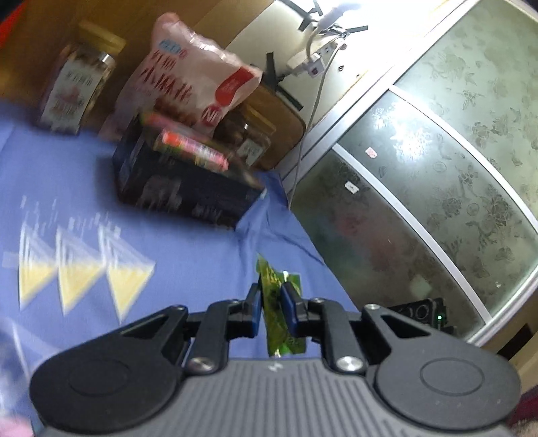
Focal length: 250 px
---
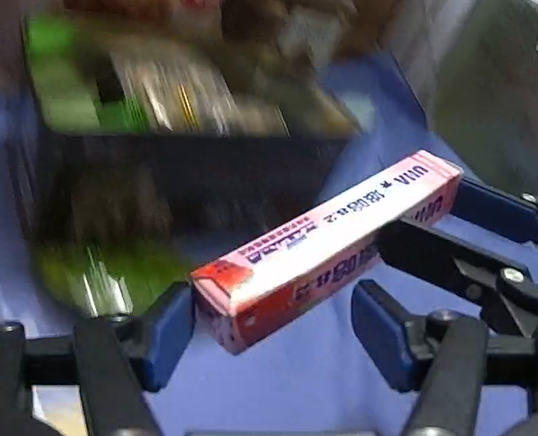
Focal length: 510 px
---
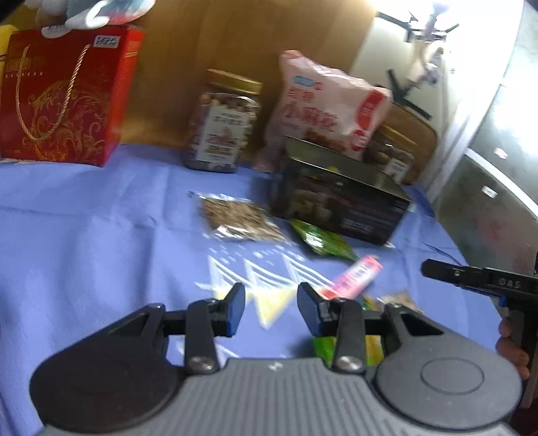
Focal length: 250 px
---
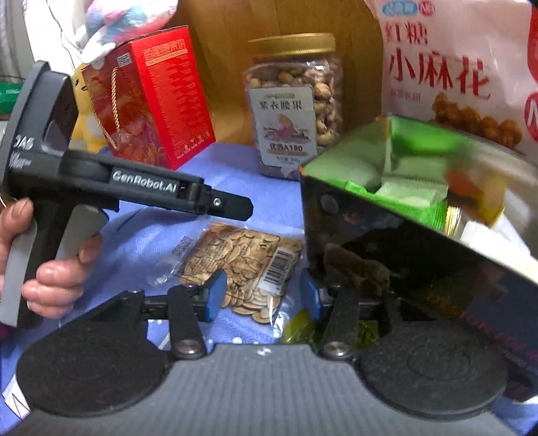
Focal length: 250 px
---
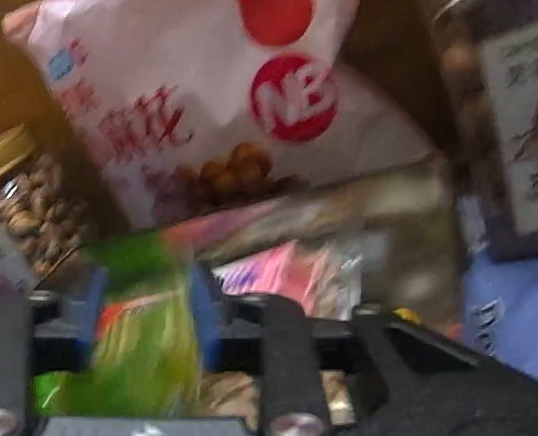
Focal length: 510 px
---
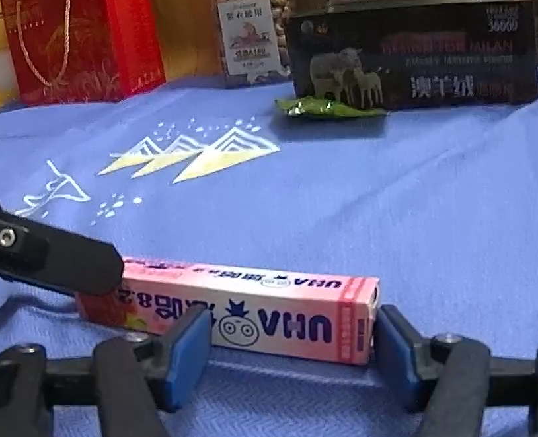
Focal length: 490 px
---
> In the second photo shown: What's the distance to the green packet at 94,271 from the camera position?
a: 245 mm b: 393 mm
a: 245 mm
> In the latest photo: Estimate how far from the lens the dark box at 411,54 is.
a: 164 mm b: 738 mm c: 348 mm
c: 348 mm
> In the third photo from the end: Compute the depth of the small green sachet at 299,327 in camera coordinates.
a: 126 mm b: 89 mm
a: 126 mm
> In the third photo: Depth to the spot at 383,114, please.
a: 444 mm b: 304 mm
a: 444 mm
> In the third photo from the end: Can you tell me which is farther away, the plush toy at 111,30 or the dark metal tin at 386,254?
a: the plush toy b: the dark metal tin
a: the plush toy
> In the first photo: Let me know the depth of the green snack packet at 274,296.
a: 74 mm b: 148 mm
b: 148 mm
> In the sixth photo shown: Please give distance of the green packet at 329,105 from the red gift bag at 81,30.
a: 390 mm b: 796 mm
a: 390 mm
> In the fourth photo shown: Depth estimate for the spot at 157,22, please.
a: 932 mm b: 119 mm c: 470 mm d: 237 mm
d: 237 mm
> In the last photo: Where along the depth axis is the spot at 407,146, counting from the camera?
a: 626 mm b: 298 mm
b: 298 mm
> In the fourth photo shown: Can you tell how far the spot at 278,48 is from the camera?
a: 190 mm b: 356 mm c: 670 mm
a: 190 mm
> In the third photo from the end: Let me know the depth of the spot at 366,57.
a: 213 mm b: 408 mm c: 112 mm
a: 213 mm
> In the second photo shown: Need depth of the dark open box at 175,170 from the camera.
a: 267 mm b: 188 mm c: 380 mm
a: 267 mm
